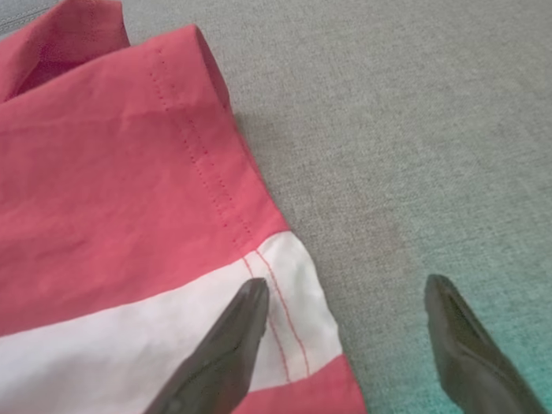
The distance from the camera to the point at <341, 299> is 11 centimeters.
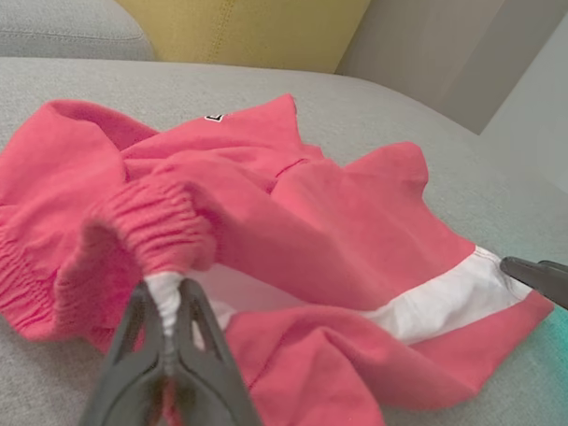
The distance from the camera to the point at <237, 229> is 12 centimeters.
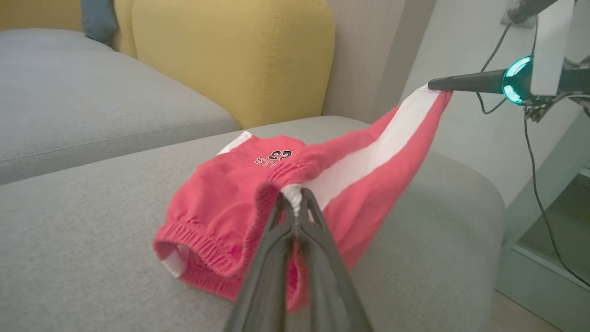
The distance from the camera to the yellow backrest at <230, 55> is 66 centimeters.
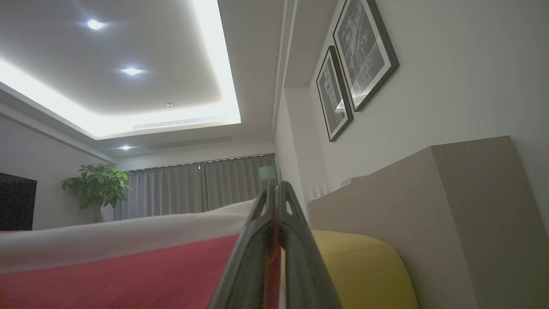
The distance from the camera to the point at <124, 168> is 393 centimeters.
